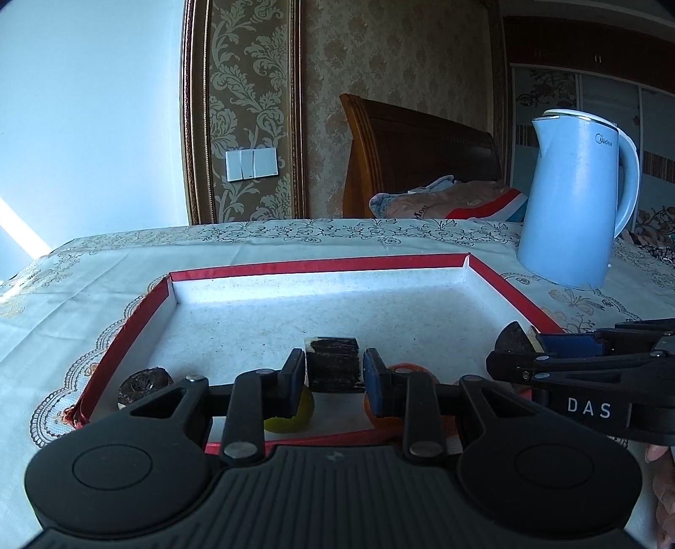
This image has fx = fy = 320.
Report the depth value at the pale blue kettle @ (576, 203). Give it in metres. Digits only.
0.303

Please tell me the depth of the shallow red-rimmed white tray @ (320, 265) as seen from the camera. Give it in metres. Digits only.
0.306

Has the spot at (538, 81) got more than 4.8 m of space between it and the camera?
No

